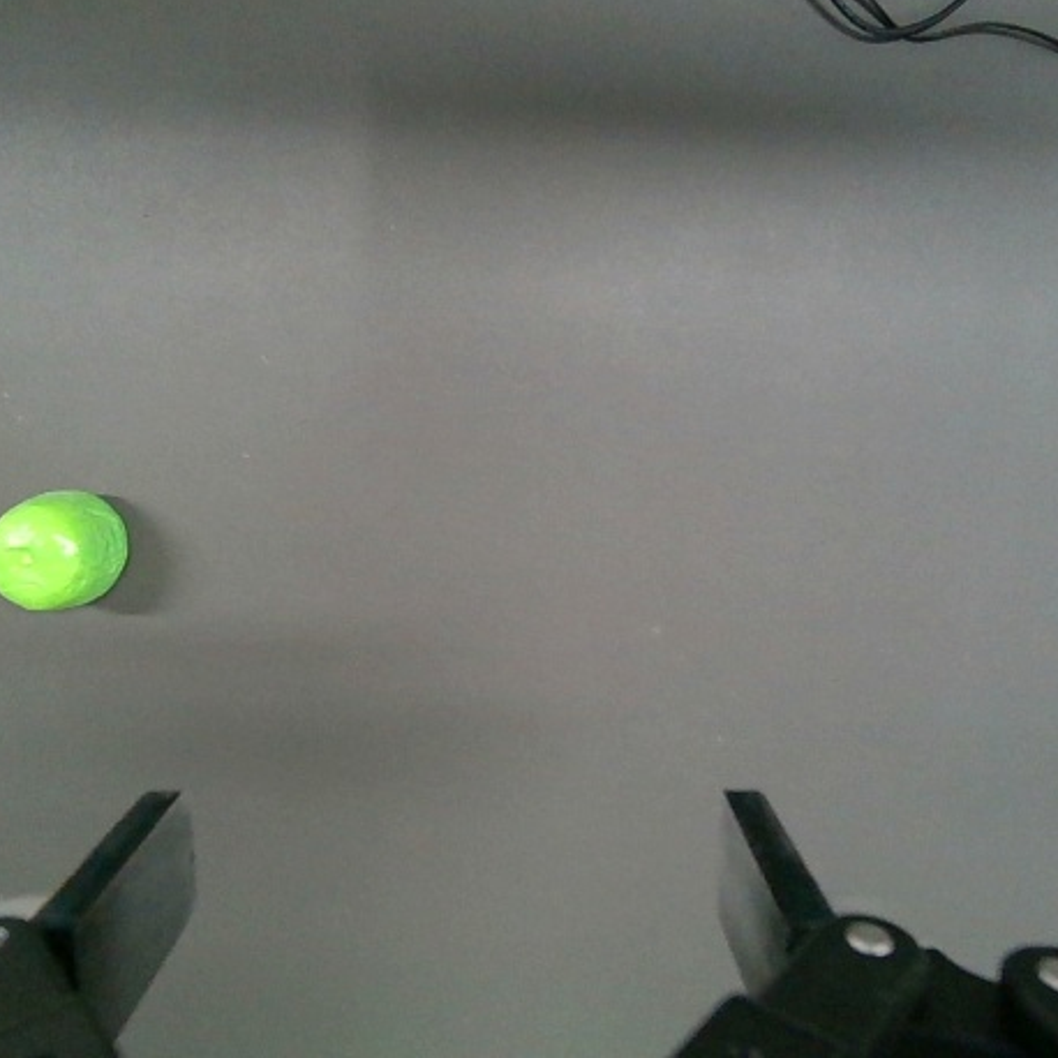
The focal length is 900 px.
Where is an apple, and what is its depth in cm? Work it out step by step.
Location: (58, 553)
Edge pixels: (47, 492), (67, 608)
Size in pixels = sqrt((67 - 47)^2 + (608 - 492)^2) = 118 px
True size ≈ 7.2 cm
Distance from the camera = focal length * true size / size in pixels = 900 * 7.2 / 118 = 54.9 cm
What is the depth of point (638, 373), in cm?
56.9
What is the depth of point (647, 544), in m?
0.583
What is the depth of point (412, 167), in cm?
55.9
